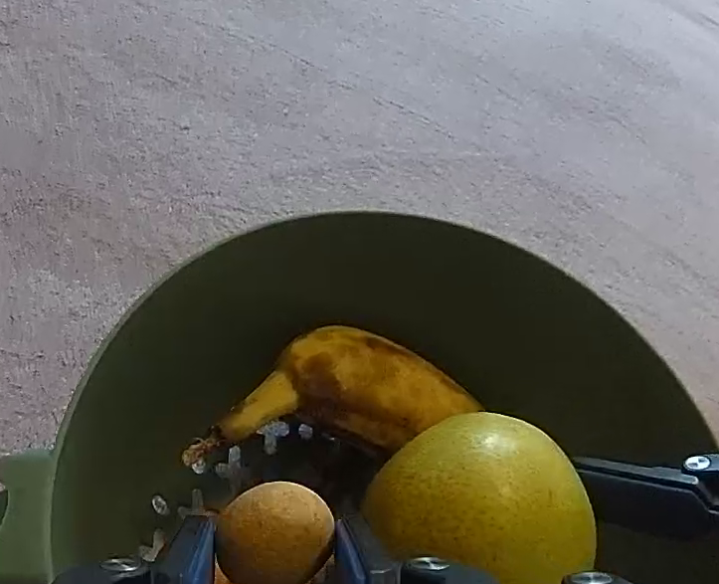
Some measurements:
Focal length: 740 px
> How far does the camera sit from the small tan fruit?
~14.1 cm
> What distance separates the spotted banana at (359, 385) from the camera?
~23.2 cm
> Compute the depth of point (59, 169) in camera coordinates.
~29.5 cm
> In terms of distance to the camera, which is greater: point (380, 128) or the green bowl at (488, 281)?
point (380, 128)
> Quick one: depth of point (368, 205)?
~34.7 cm
